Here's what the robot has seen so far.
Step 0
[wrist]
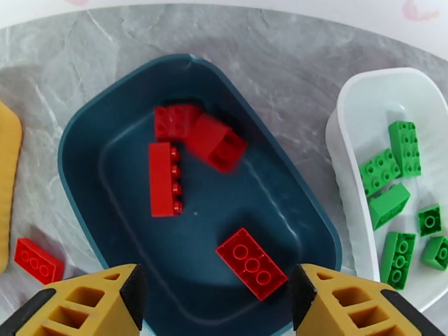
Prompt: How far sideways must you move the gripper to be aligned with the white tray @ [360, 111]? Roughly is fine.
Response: Right 0.16 m

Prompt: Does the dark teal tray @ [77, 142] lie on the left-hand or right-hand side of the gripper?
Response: Left

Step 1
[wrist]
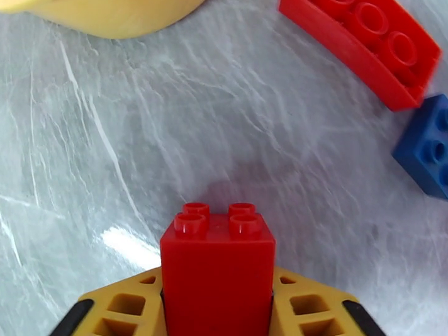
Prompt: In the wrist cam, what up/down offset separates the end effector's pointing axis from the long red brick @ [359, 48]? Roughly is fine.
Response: Up 0.08 m

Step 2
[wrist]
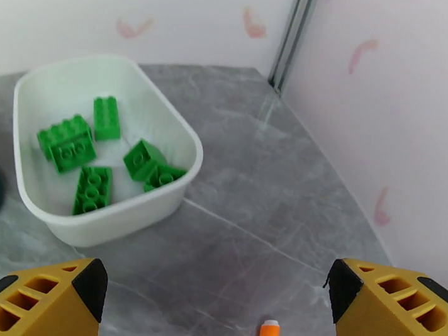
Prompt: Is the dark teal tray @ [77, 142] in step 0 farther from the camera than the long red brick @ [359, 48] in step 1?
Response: Yes

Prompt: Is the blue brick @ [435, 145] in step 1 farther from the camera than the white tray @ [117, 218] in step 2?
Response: No

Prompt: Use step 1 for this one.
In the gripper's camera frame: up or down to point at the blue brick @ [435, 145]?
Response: Up

